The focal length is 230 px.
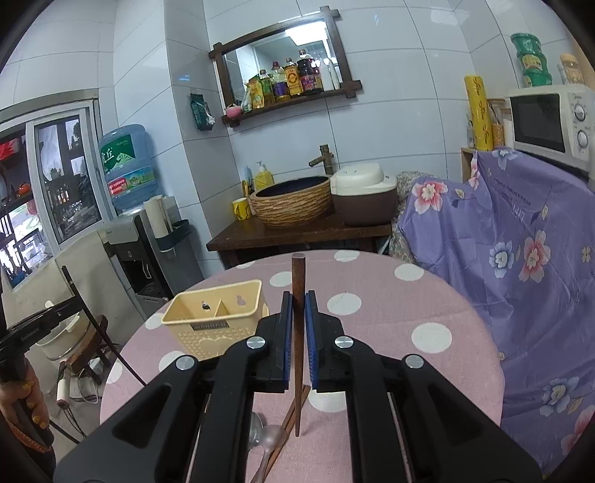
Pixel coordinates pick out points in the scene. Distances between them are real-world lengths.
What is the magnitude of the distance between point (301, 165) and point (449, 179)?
82.4 cm

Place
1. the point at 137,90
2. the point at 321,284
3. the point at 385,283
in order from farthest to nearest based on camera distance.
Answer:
the point at 137,90, the point at 321,284, the point at 385,283

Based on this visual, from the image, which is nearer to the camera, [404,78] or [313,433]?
[313,433]

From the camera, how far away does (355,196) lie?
70.8cm

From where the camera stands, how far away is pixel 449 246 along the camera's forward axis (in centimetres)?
63.8

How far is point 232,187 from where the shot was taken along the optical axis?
4.063 ft

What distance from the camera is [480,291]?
559 mm

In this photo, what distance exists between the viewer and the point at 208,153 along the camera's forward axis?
3.426 feet

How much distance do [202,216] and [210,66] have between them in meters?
0.930

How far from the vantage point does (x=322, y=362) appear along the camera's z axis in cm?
7.0

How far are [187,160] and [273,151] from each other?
48.5 cm

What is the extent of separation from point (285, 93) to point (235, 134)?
39.6cm

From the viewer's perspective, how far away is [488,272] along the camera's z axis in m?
0.582

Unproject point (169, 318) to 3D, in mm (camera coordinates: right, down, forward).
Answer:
(-182, 110, 272)

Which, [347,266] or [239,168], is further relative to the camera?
[239,168]

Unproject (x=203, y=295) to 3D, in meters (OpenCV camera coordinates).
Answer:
(-0.142, 0.083, 0.315)

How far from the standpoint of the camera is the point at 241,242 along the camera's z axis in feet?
3.074
